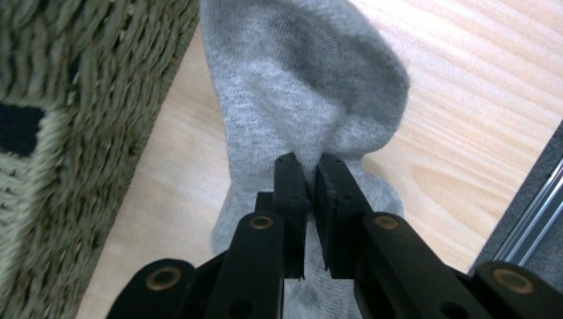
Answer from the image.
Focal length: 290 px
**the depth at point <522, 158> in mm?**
152 millimetres

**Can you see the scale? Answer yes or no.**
no

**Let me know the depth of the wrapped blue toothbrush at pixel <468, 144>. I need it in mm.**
no wrapped blue toothbrush in view

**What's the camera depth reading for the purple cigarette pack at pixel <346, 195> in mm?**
not in the image

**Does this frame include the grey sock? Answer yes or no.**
yes

